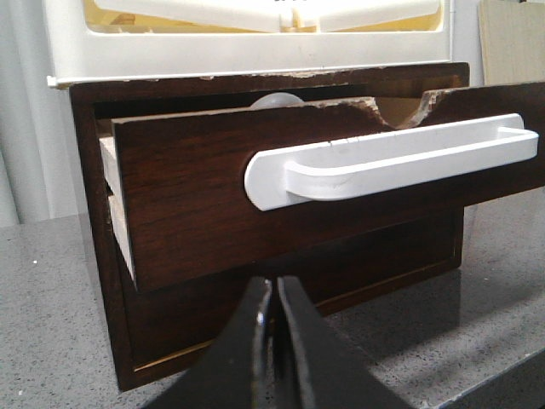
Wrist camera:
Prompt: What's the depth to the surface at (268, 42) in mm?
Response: Approx. 302 millimeters

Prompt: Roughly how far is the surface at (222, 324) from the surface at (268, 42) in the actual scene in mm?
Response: Approx. 215 millimeters

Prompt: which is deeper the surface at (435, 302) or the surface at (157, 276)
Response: The surface at (435, 302)

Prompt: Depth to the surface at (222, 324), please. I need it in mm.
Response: Approx. 326 millimeters

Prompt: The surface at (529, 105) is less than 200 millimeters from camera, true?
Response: Nope

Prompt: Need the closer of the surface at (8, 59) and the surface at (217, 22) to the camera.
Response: The surface at (217, 22)

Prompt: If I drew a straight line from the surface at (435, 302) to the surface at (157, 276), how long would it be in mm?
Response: Approx. 279 millimeters

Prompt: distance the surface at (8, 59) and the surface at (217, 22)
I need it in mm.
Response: Approx. 551 millimeters

